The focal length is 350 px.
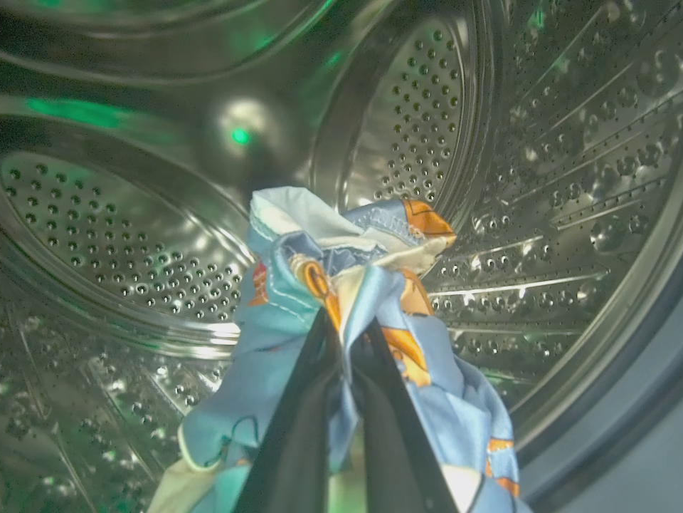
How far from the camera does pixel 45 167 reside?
0.310m

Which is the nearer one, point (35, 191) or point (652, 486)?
point (652, 486)

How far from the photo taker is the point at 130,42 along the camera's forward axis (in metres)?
0.277

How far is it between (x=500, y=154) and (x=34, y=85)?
1.340ft

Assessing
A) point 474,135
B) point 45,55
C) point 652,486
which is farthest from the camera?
point 474,135

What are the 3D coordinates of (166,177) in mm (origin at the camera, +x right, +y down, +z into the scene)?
(-163, -73, 332)

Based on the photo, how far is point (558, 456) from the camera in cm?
14.4

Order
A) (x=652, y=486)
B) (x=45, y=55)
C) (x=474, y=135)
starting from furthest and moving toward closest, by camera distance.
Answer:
(x=474, y=135), (x=45, y=55), (x=652, y=486)

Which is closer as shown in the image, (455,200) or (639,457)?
(639,457)

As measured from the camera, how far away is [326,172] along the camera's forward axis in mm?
358

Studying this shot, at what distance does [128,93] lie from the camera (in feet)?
0.968

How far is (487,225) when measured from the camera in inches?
13.53

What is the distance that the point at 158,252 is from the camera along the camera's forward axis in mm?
359

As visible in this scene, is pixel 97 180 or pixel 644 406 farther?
pixel 97 180

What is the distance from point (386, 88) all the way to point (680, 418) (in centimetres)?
32.7

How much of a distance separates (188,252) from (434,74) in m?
0.304

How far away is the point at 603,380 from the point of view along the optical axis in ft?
0.456

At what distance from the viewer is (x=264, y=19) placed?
0.288 meters

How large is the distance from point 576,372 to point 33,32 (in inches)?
16.28

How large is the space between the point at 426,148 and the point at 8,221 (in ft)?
1.313

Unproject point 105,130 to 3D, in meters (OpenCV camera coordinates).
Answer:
(-0.203, -0.108, 0.305)

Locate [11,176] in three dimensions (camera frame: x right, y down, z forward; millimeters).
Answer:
(-289, -70, 306)

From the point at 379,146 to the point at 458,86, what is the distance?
97 millimetres
